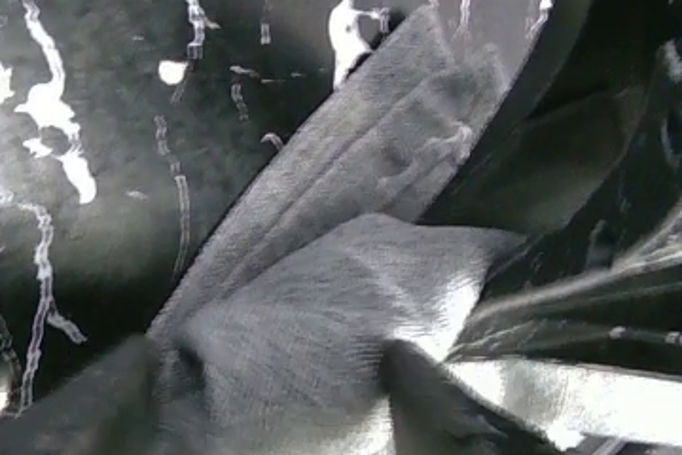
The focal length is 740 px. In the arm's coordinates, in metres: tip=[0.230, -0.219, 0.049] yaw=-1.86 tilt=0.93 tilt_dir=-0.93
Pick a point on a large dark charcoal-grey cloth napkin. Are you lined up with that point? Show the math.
Large dark charcoal-grey cloth napkin: at (315, 273)
Going straight down, the gripper lands at: (233, 343)
Error right in the picture ≈ 0.025 m
Error up in the picture ≈ 0.013 m
Picture right, in the arm's axes = (cos(yaw), sin(yaw)) = (cos(-1.86), sin(-1.86)) = (-0.285, -0.958)
Picture up, in the arm's axes = (-sin(yaw), cos(yaw)) = (0.958, -0.285)
Move = error right * picture right + error up * picture up = 0.025 * (-0.285, -0.958) + 0.013 * (0.958, -0.285) = (0.005, -0.028) m
Goal = tip + move = (0.230, -0.219) + (0.005, -0.028) = (0.235, -0.247) m
Distance to move = sqrt(0.005^2 + (-0.028)^2) = 0.028 m
Lined up (within 0.02 m)? 0.028 >= 0.02, so no
